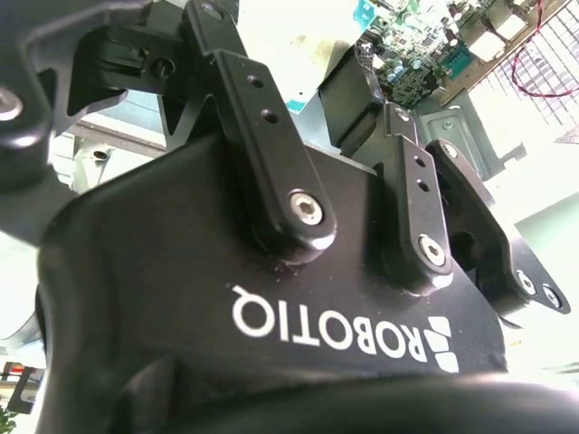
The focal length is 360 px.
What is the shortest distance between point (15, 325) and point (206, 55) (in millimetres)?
304

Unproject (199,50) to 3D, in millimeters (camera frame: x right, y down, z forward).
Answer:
(-25, -48, 104)

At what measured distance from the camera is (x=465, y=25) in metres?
0.290

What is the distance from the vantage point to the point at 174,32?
11.6 cm

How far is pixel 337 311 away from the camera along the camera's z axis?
0.237 feet

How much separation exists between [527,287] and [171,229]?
0.323 feet

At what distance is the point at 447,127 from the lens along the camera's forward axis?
0.298 metres

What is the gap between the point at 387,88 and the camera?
341 mm

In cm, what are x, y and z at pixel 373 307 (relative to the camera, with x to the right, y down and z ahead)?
(1.8, 2.0, 7.7)

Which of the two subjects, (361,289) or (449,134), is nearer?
(361,289)

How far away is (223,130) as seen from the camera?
88 mm

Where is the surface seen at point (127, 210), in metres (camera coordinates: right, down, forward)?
(-0.029, -0.001, 0.064)

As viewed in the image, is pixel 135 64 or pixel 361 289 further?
pixel 135 64

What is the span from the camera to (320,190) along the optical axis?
7.9cm

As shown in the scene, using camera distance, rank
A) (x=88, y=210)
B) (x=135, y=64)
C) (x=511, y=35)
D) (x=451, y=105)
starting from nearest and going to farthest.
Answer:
1. (x=88, y=210)
2. (x=135, y=64)
3. (x=511, y=35)
4. (x=451, y=105)

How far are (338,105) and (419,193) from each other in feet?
0.269

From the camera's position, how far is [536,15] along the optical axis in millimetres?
263

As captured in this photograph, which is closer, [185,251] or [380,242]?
[185,251]

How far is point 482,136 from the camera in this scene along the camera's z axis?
0.930 ft

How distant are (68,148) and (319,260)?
1.452 feet

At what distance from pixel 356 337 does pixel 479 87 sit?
0.300 metres

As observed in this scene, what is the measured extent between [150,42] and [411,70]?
277 mm

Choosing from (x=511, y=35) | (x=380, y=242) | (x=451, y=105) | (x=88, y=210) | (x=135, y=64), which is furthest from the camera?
(x=451, y=105)
